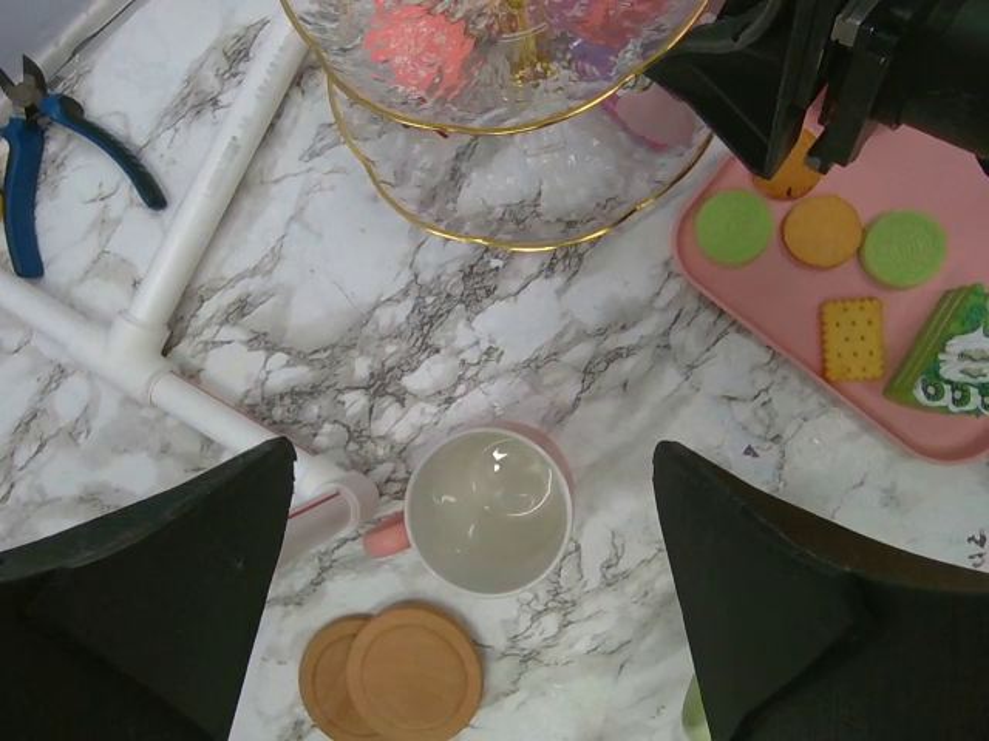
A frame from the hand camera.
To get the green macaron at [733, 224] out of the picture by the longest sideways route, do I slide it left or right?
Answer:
left
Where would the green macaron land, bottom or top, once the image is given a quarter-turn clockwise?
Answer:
bottom
